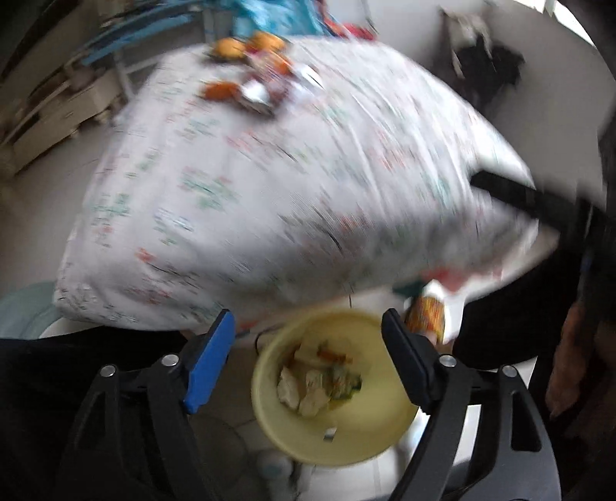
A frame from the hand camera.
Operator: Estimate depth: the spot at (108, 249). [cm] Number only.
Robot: 11.8
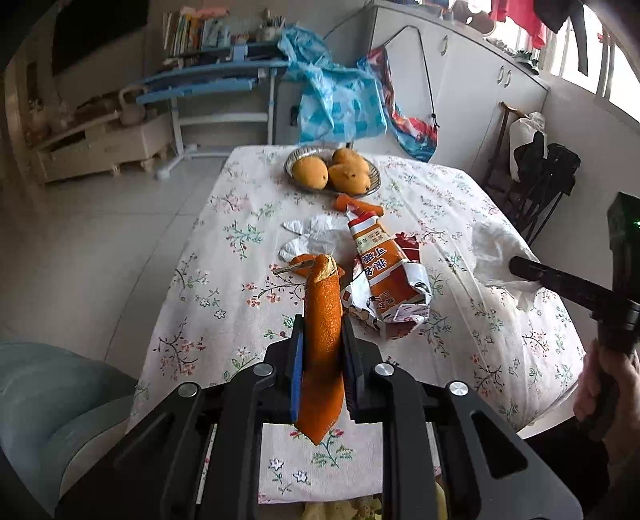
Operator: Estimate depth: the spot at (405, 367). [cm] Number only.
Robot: 18.0
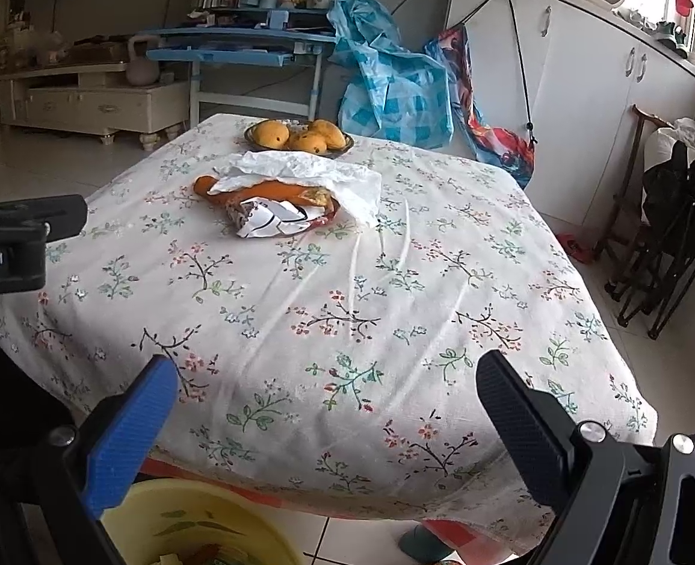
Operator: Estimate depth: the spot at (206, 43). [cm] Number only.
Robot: 108.0
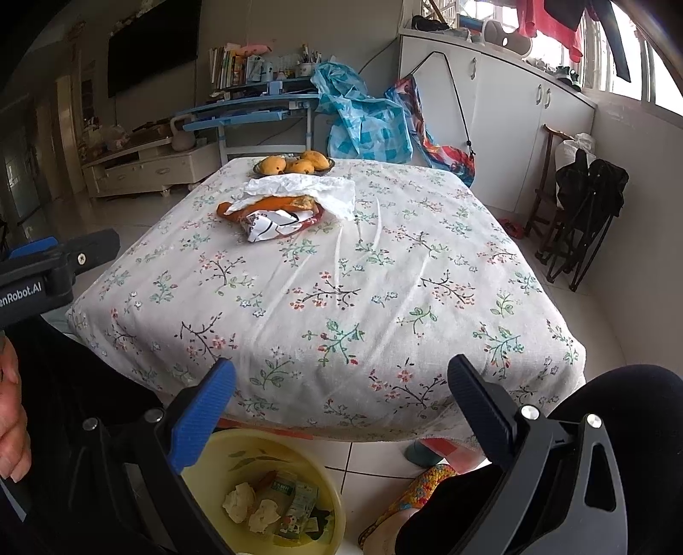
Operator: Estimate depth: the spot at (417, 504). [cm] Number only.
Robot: 32.5
